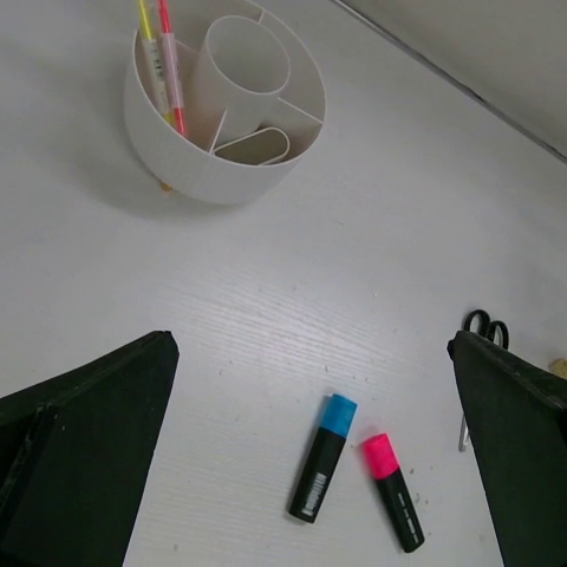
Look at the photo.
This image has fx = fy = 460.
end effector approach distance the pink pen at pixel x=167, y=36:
25.0 cm
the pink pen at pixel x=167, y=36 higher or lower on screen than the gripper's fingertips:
higher
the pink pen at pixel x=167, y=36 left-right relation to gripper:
left
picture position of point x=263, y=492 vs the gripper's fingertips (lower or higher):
lower
